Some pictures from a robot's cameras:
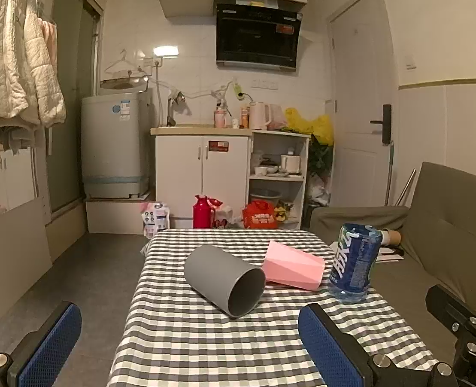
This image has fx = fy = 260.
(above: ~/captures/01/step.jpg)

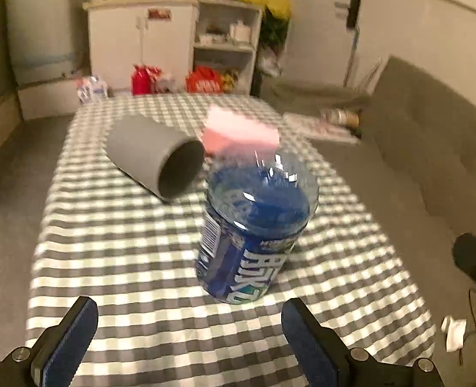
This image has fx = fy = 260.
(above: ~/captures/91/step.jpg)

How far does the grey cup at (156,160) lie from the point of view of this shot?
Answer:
23.7 cm.
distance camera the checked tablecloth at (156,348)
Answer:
15.7 cm.
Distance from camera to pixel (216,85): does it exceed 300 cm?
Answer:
No.
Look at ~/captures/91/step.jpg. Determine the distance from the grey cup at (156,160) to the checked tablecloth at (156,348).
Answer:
16.2 cm.
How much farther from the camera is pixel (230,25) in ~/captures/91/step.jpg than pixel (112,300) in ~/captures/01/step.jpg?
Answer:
70.5 cm.
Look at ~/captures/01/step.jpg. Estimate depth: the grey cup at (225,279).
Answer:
30.8 cm.
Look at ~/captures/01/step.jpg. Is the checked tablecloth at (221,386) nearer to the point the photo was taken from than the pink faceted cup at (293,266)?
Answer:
Yes.
